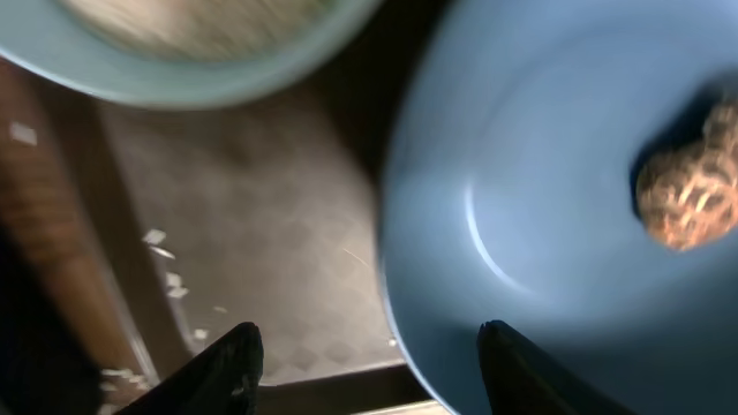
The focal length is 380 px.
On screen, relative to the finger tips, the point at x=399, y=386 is lower.
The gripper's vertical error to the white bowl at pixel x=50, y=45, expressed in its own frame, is 7 centimeters up.
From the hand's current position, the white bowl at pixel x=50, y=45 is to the left.
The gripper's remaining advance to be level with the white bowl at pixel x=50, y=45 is 4 centimeters.
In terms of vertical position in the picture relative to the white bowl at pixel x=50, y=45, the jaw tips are further down.
